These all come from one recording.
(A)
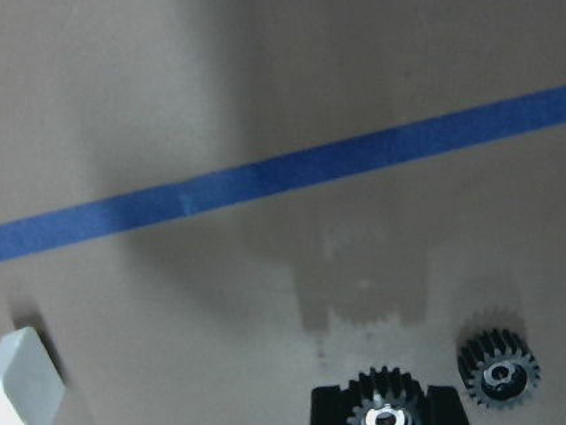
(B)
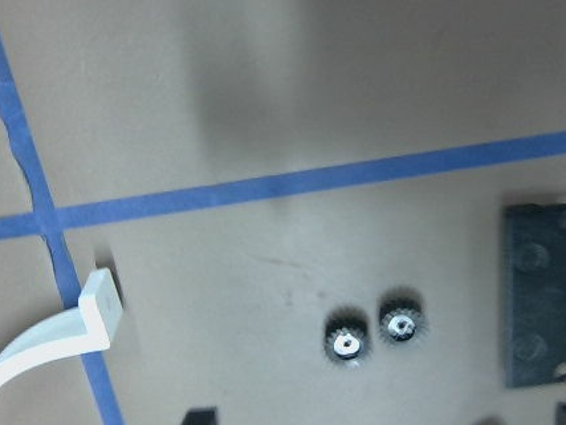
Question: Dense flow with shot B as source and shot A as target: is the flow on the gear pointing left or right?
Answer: Right.

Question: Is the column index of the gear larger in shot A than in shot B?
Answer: Yes.

